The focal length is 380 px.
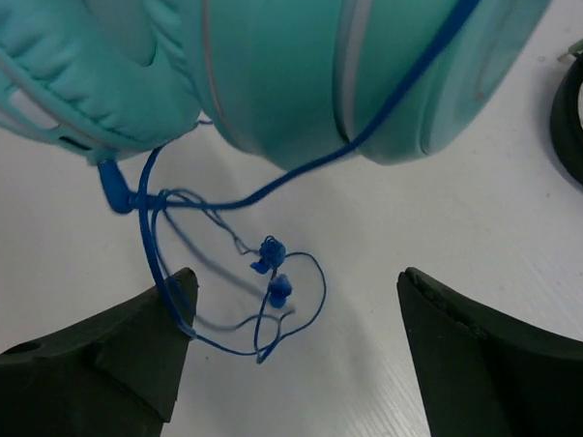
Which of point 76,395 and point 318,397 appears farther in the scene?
point 318,397

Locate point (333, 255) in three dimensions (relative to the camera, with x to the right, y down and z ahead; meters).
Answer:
(0.032, 0.029, 0.296)

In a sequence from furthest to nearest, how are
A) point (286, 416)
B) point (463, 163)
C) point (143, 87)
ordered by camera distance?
point (463, 163), point (286, 416), point (143, 87)

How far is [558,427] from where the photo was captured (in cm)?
6.0

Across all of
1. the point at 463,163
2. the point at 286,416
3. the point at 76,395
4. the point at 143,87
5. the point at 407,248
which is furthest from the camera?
the point at 463,163

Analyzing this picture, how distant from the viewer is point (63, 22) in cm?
8.0

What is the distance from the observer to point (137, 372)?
96 millimetres

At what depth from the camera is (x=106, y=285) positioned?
0.994 feet

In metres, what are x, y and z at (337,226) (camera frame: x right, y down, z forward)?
(0.037, 0.007, 0.304)

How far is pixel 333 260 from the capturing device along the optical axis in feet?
0.966

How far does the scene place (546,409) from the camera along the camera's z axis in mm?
60

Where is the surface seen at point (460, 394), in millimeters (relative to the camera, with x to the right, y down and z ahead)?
(42, 44, 93)

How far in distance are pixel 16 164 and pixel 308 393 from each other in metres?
0.326

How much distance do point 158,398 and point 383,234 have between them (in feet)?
0.731

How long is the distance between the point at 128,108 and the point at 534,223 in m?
0.305

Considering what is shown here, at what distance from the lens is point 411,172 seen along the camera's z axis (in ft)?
1.034

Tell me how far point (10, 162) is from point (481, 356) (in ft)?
1.353

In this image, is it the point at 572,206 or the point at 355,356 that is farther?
the point at 572,206

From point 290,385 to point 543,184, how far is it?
25.5 cm

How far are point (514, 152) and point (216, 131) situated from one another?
260mm

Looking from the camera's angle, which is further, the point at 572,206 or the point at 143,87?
the point at 572,206

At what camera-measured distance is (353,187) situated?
31.5 centimetres

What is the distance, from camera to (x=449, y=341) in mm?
99
